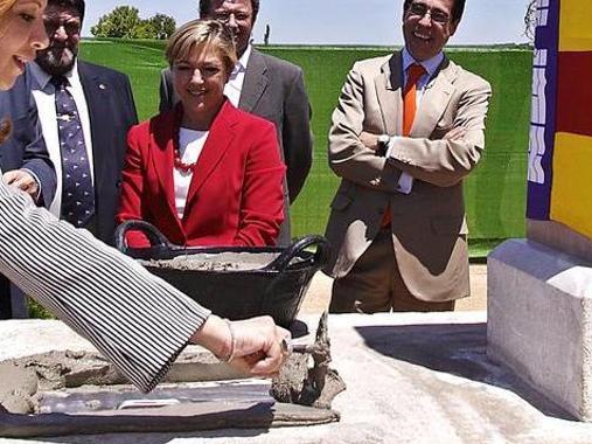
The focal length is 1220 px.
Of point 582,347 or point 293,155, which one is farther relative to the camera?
point 293,155

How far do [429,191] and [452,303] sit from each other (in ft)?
1.50

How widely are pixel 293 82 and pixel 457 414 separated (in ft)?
8.70

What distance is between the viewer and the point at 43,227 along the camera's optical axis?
1.96 meters

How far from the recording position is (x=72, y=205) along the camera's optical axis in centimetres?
395

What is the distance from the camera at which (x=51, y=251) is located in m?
1.95

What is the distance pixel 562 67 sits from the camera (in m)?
2.72

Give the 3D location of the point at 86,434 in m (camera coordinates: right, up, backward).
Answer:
(-0.39, -0.39, -2.26)

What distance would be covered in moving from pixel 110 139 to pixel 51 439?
2005 mm

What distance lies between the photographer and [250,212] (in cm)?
383

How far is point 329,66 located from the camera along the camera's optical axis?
1037 cm

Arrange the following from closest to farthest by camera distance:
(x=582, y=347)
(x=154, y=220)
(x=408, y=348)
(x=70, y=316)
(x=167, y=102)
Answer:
(x=70, y=316) < (x=582, y=347) < (x=408, y=348) < (x=154, y=220) < (x=167, y=102)

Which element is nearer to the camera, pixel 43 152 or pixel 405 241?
pixel 43 152

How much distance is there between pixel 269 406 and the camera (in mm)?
2358

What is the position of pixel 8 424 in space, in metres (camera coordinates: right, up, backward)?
(-0.52, -0.37, -2.22)

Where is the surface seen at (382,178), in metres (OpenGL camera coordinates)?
(0.32, 0.16, -4.55)

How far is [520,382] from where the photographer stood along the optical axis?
8.93ft

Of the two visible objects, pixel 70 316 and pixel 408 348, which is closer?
pixel 70 316

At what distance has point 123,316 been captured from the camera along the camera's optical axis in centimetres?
198

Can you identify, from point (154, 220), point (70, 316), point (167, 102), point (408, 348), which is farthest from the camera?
point (167, 102)

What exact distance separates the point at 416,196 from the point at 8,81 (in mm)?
2642

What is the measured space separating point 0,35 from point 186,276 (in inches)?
29.0

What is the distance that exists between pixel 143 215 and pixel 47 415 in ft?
5.42
